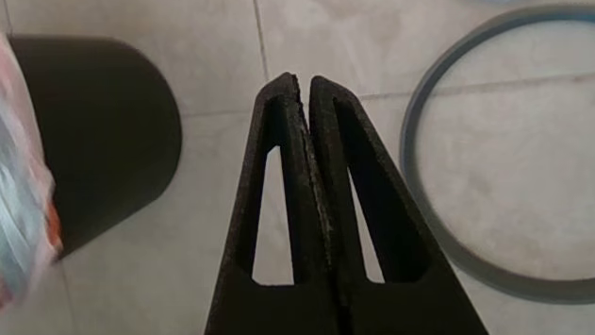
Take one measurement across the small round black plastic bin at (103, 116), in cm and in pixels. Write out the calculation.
Actual size ~ 17.1 cm
Edge pixels: (84, 38), (129, 215)
Apparent size = sqrt((129 - 84)**2 + (215 - 38)**2) = 183 px
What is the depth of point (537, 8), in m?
0.488
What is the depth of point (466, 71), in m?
0.521
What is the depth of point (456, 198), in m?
0.547
